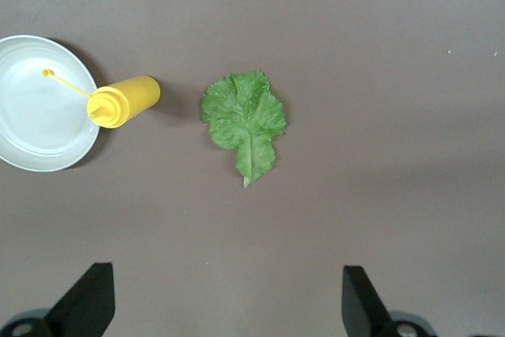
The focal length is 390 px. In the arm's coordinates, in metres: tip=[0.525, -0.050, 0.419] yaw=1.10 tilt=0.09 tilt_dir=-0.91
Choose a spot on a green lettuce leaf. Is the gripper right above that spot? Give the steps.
Green lettuce leaf: at (242, 113)
Where the gripper would land: (258, 118)
Error right in the image ≈ -0.022 m
Error up in the image ≈ 0.007 m
Image right, in the arm's axes = (cos(yaw), sin(yaw)) = (cos(1.10), sin(1.10)) = (0.454, 0.891)
Image up, in the arm's axes = (-sin(yaw), cos(yaw)) = (-0.891, 0.454)
Move = error right × image right + error up × image up = -0.022 × (0.454, 0.891) + 0.007 × (-0.891, 0.454) = (-0.016, -0.016) m
Target = tip + move = (0.525, -0.050) + (-0.016, -0.016) = (0.509, -0.066) m
Length of the move = √((-0.016)² + (-0.016)²) = 0.023 m
Lined up (within 0.02 m)? 0.023 ≥ 0.02, so no
